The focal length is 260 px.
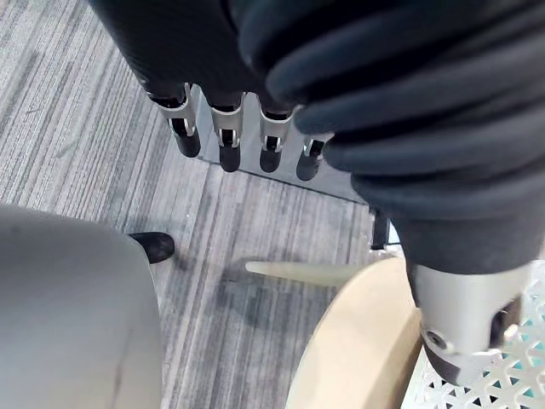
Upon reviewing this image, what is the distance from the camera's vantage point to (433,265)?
0.225 feet

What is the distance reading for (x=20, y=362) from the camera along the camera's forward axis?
11.5 cm

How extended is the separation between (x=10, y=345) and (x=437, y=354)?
18.6cm

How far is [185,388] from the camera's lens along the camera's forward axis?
0.520 meters

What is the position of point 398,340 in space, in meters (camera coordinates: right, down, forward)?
(0.095, 0.102, 0.207)

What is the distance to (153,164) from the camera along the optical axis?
22.45 inches

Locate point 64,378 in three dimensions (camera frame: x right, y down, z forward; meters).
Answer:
(-0.108, 0.082, 0.127)

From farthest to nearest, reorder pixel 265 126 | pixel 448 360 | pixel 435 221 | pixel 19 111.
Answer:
pixel 19 111
pixel 265 126
pixel 448 360
pixel 435 221

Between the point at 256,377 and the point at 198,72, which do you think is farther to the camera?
the point at 256,377

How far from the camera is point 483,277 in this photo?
7.8 cm

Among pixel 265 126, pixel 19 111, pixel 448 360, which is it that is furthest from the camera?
pixel 19 111

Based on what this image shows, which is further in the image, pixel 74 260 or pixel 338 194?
pixel 338 194

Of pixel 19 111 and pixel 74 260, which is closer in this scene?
pixel 74 260

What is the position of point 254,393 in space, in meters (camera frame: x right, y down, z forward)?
(-0.056, 0.389, 0.559)

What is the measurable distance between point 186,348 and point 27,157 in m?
0.497

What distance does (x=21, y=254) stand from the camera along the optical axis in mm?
141

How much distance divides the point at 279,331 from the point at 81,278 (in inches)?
20.14

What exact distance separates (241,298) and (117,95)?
1.741ft

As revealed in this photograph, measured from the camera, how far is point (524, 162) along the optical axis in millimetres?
46

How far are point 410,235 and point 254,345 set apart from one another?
58.8cm

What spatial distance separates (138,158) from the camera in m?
0.563

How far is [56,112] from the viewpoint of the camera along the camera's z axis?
20.98 inches

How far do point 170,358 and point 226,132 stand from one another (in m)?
0.537
